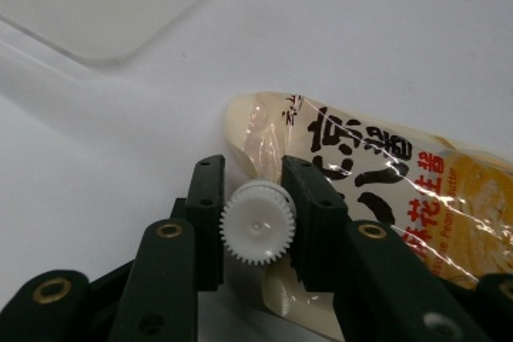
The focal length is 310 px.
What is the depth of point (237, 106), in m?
0.13
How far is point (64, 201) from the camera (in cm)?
11.0
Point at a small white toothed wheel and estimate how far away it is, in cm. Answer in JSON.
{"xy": [257, 223], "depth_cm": 8.2}
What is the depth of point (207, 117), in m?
0.13
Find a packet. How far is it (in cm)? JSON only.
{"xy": [381, 178], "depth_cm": 10.6}
